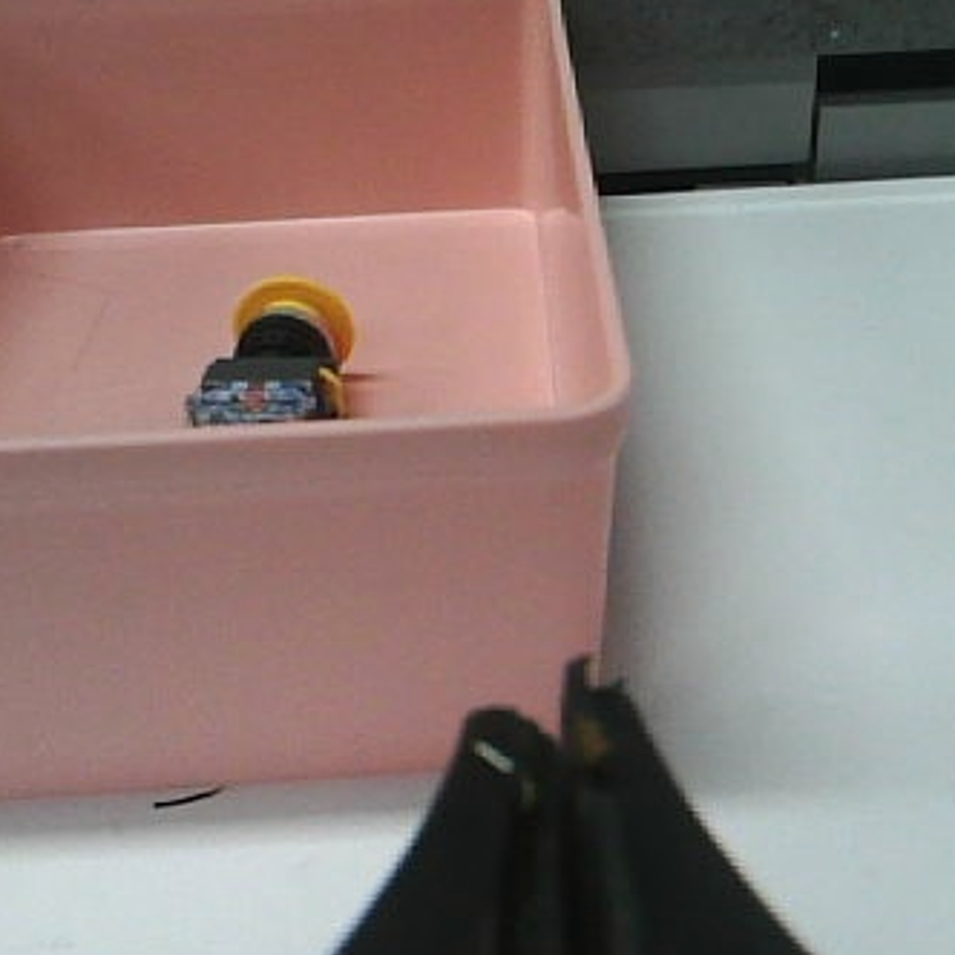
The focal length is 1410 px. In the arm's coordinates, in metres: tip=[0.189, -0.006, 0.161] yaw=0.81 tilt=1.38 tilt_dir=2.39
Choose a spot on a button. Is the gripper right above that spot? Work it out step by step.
Button: pixel (274, 352)
Going straight down, the gripper lands: below the image
Offset right in the image ≈ -0.090 m
Offset up in the image ≈ 0.296 m
Image right, in the arm's axes = (cos(yaw), sin(yaw)) = (cos(0.81), sin(0.81)) = (0.689, 0.724)
Image up, in the arm's axes = (-sin(yaw), cos(yaw)) = (-0.724, 0.689)
Move = offset right * image right + offset up * image up = -0.090 * (0.689, 0.724) + 0.296 * (-0.724, 0.689) = (-0.276, 0.139) m
Goal = tip + move = (0.189, -0.006) + (-0.276, 0.139) = (-0.087, 0.133) m
Distance to move = sqrt((-0.276)^2 + 0.139^2) = 0.309 m
Lined up (within 0.02 m)? 0.309 >= 0.02, so no
